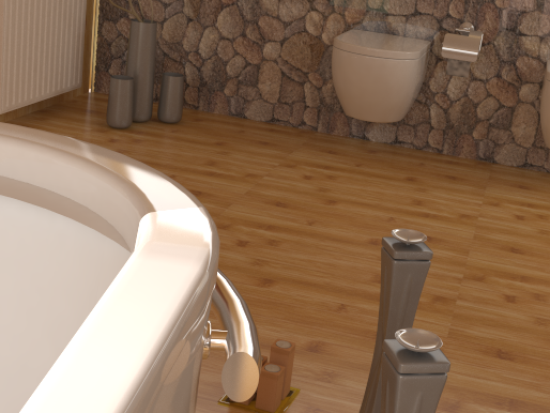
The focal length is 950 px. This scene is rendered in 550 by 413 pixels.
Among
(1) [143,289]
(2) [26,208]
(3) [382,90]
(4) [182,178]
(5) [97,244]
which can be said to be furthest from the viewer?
(3) [382,90]

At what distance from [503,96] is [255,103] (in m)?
1.16

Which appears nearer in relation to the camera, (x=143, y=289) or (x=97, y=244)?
(x=143, y=289)

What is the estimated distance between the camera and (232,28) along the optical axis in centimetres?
443

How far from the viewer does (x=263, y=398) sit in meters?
2.04

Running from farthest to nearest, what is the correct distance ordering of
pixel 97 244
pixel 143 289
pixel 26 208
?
pixel 26 208, pixel 97 244, pixel 143 289

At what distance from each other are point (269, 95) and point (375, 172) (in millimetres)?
806

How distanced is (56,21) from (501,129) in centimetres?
200

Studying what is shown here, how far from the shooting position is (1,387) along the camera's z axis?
1.35 m

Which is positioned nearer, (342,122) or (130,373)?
(130,373)

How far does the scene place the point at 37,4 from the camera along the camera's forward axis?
3839 mm

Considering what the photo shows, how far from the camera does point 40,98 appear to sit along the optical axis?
4020 mm

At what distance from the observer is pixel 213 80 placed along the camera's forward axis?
4.53m

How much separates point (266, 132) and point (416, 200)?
3.30ft

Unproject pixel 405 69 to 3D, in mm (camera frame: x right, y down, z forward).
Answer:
(528, -558, 3812)

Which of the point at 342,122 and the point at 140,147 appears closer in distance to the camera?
the point at 140,147

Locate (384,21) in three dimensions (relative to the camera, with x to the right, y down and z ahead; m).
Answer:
(0.49, -0.83, 4.23)

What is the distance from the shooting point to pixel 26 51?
12.6 ft

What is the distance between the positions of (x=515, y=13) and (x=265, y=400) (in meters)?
2.60

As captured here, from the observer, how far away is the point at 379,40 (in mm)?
4015

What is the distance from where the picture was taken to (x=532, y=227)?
11.3ft

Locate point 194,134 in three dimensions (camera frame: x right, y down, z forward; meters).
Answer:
(-0.35, -0.32, 4.18)

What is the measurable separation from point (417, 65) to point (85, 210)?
2.83 meters
